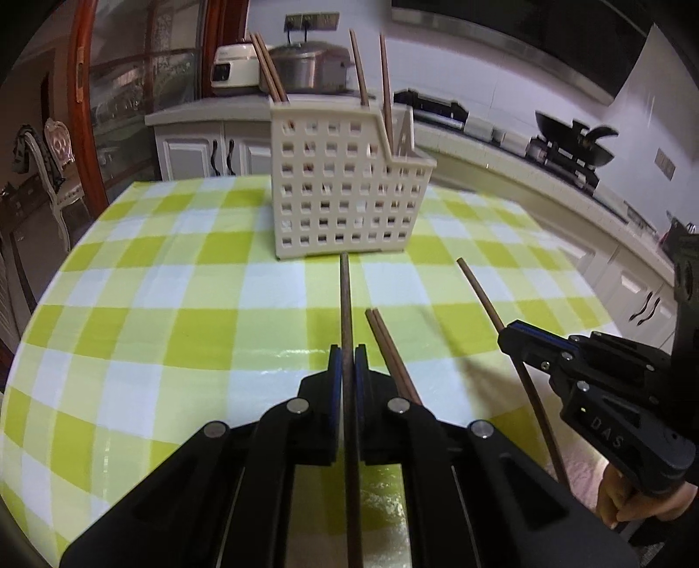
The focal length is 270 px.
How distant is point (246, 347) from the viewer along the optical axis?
18.7 centimetres

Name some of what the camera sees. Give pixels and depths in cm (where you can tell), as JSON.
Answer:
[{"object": "desk", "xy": [175, 306], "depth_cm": 20.2}, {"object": "dark brown chopstick", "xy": [345, 302]}, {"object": "utensil basket", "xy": [345, 184], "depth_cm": 21.7}]

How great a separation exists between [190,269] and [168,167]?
33.45 inches

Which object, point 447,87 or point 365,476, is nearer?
point 365,476

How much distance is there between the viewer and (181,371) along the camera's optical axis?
0.532ft

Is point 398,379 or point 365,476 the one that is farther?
point 398,379

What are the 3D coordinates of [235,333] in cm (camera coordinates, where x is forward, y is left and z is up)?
(19.4, 8.8, -3.5)

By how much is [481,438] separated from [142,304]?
0.871 feet

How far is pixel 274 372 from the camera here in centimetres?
17.7

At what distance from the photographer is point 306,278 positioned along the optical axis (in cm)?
24.7

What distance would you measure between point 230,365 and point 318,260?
0.136 metres

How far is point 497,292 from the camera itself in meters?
0.270

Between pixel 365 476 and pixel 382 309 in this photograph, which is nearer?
pixel 365 476

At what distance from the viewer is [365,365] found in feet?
0.337

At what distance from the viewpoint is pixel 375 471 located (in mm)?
136

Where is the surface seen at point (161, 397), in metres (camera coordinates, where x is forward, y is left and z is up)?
(0.145, 0.131, -0.077)

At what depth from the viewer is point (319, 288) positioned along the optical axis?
23.9 centimetres

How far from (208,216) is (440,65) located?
1.026 metres
